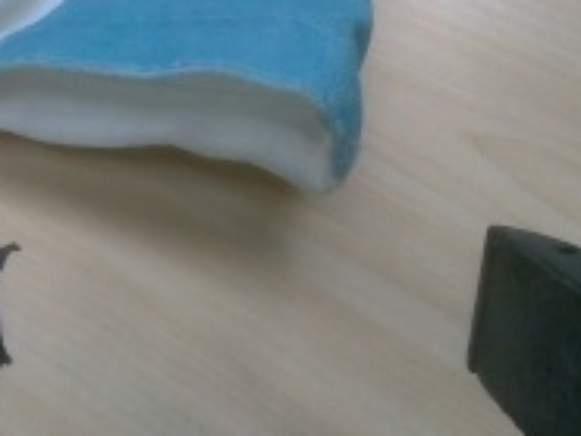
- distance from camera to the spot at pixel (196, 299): 17.4 cm.
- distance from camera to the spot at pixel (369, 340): 17.7 cm.
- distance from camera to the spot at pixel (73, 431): 15.4 cm.
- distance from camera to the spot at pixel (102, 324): 16.7 cm.
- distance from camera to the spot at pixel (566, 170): 20.8 cm.
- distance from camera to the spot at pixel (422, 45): 22.6 cm.
